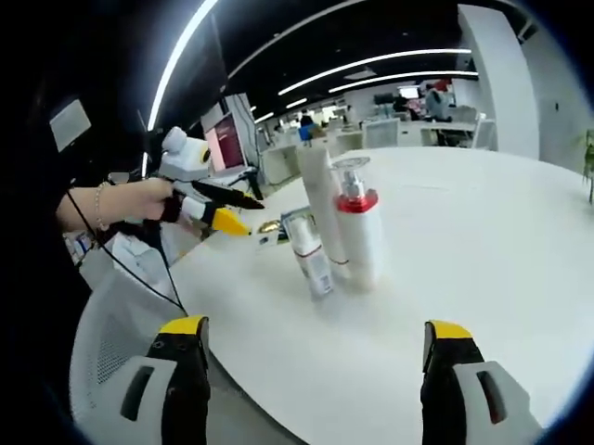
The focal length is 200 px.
point 368,226 camera range = 19.7 centimetres
point 272,93 camera range = 438.9 centimetres
point 255,383 camera range = 16.7 centimetres
point 430,349 camera range = 7.0 centimetres
point 274,364 camera range = 18.7 centimetres
point 397,316 camera range = 19.8 centimetres
depth of point 291,393 = 15.0 centimetres
distance between point 291,393 and point 430,349 = 15.7 centimetres
